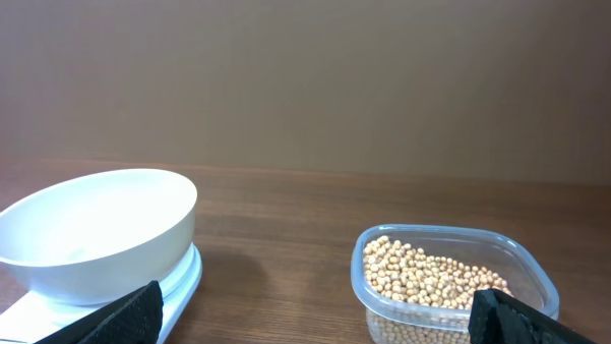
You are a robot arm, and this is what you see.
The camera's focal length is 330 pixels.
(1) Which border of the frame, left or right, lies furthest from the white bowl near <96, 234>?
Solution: Right.
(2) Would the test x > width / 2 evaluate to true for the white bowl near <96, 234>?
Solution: No.
